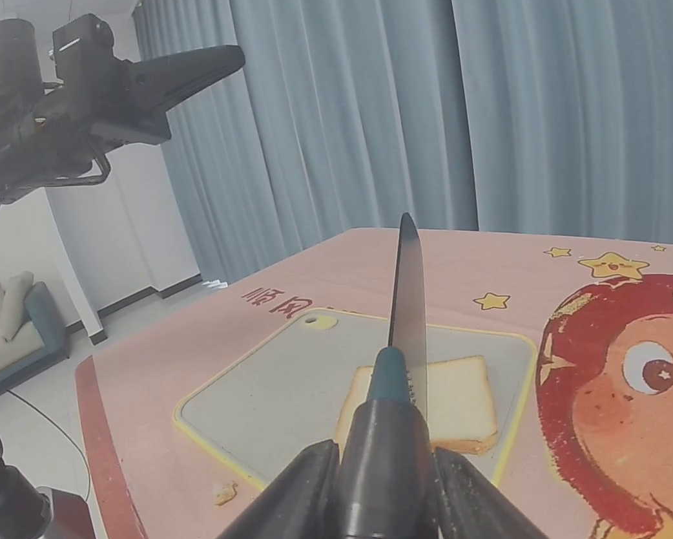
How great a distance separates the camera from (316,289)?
1.523 feet

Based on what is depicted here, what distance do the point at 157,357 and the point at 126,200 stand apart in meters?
3.281

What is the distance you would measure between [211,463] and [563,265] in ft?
1.351

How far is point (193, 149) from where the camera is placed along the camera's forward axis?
2485mm

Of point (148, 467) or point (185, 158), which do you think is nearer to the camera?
point (148, 467)

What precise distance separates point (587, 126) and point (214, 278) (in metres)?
3.133

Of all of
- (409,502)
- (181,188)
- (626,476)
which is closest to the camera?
(409,502)

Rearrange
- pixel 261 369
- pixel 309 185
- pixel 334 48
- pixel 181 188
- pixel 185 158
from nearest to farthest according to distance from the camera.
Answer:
pixel 261 369 → pixel 334 48 → pixel 309 185 → pixel 185 158 → pixel 181 188

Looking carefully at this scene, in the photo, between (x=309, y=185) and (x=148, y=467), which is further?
(x=309, y=185)

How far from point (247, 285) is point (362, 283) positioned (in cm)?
21.1

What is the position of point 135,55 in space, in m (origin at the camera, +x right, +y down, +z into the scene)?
(-2.005, -2.052, 2.734)

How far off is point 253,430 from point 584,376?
0.242m

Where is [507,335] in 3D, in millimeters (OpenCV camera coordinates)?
(142, 56, 255)

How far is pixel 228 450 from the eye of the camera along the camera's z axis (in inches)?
8.59

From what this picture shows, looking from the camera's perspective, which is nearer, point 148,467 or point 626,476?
point 626,476

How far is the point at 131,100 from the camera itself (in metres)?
0.186

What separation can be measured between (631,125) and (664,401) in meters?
0.832

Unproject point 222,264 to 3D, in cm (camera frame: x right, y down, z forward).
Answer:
(-99.1, -4.2, 289.1)

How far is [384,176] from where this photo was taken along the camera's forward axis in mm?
1281

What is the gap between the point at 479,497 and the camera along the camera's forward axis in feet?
0.195

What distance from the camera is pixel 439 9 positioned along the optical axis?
831 millimetres

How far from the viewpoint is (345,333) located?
330 mm

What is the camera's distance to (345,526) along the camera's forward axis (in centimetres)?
6.0
